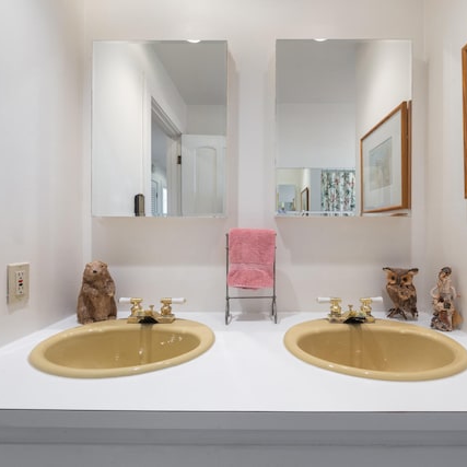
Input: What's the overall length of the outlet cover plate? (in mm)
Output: I'd say 106 millimetres.
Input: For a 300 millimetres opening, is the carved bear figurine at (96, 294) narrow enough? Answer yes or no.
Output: yes
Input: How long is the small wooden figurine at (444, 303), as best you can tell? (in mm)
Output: 183 millimetres end to end.
